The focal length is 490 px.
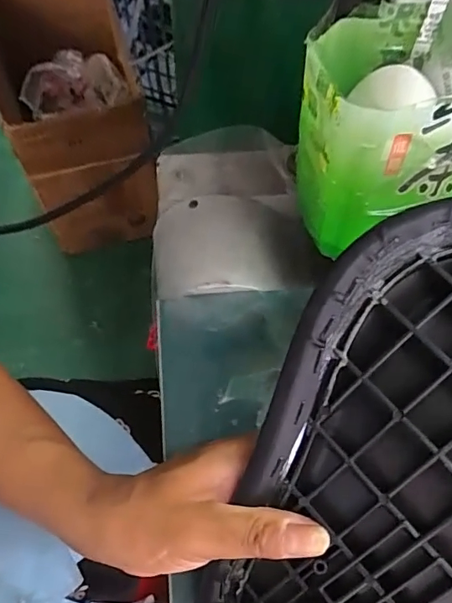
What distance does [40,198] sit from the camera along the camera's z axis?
42.99 inches

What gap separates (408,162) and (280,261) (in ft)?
0.390

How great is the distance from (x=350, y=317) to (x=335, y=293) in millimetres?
13

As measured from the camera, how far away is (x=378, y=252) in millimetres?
190

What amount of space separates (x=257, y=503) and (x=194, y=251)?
0.185 meters

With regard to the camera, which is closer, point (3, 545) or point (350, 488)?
point (350, 488)

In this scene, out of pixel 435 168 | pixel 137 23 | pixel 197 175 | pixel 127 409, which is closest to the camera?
pixel 435 168

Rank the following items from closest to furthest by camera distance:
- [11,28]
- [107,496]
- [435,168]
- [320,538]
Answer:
[320,538], [107,496], [435,168], [11,28]

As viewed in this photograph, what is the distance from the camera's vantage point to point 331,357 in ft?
0.628

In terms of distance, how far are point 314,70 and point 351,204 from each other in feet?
0.197

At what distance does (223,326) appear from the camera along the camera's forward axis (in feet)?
1.050

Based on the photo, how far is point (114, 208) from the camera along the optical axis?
119.1 centimetres

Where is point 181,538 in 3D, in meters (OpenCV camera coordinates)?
(-0.019, 0.100, 0.189)

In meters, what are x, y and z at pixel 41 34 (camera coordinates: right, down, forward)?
(-0.414, -0.574, 1.254)

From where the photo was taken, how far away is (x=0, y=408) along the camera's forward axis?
0.265 meters

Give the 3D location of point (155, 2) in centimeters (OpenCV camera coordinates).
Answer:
(-16.4, -67.3, 132.1)

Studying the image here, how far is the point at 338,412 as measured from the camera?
0.630ft

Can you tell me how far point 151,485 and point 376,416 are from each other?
0.103 meters

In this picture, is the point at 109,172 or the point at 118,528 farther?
the point at 109,172

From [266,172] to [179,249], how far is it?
88 millimetres

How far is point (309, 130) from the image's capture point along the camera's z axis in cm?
26.7

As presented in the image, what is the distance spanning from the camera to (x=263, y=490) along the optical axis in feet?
0.643
